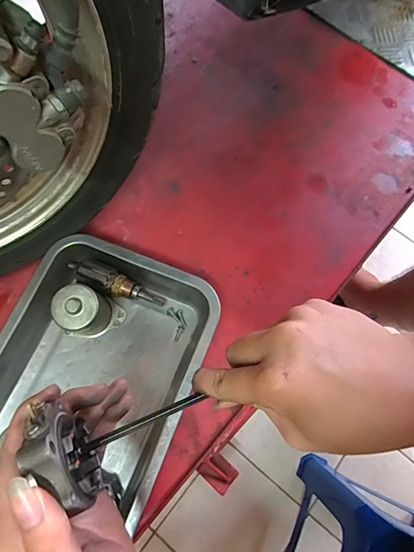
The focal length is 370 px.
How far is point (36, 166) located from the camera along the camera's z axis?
257 millimetres

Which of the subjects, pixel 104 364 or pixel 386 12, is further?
pixel 386 12

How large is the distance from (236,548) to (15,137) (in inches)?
29.00

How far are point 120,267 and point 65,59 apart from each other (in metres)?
0.258

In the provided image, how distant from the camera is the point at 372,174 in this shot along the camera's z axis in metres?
0.510

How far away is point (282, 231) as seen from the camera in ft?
1.595

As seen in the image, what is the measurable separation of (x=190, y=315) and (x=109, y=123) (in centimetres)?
22.4

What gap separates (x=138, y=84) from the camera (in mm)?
330

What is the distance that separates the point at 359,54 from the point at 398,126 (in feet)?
0.443

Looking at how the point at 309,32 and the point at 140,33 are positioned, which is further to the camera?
the point at 309,32

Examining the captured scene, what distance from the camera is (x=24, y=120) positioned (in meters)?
0.228

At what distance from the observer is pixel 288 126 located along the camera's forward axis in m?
0.534

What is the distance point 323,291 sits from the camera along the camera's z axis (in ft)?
1.519

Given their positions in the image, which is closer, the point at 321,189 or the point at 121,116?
the point at 121,116

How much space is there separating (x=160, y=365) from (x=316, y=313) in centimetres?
25.3

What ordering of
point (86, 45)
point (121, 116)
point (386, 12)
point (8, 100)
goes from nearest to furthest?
point (8, 100) → point (86, 45) → point (121, 116) → point (386, 12)

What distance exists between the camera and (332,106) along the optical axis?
0.540 meters

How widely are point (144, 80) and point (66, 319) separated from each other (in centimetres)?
23.8

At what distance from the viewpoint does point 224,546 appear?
66.6cm

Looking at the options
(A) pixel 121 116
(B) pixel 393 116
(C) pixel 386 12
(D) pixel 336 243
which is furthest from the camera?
(C) pixel 386 12

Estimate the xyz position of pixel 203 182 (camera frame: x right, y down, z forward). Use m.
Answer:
(-0.005, -0.126, 0.502)

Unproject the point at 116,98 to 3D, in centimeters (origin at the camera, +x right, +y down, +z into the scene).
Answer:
(-8.1, -15.9, 33.4)

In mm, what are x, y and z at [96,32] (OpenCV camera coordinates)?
(-83, -184, 282)
